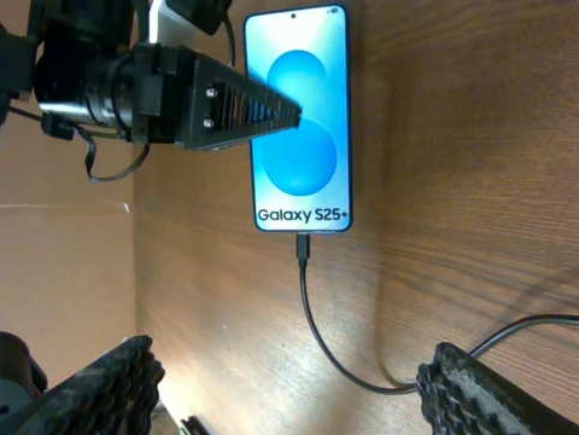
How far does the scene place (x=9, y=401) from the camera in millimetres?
285

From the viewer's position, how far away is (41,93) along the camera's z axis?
11.82 inches

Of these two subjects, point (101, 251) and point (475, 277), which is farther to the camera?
point (101, 251)

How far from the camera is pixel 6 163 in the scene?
2.519 ft

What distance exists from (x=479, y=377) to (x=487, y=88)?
201mm

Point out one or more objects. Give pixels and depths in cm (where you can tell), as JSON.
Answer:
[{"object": "phone", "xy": [306, 121], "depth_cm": 26.8}, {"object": "charger", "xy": [303, 268]}]

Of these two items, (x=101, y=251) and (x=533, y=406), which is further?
(x=101, y=251)

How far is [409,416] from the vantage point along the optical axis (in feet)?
0.917

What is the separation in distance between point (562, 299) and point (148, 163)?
0.743 meters

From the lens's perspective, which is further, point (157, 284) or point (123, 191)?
point (123, 191)

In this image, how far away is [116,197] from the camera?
2.884 ft

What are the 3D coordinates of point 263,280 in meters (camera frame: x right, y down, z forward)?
(-0.029, 0.071, 0.440)

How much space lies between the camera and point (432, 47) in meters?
0.253

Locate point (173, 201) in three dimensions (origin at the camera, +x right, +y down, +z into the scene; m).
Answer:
(-0.200, -0.028, 0.675)

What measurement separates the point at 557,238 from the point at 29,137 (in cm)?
90.0

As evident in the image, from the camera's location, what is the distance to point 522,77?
0.208 meters

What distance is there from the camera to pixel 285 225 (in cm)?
28.6

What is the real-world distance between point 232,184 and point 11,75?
0.262m
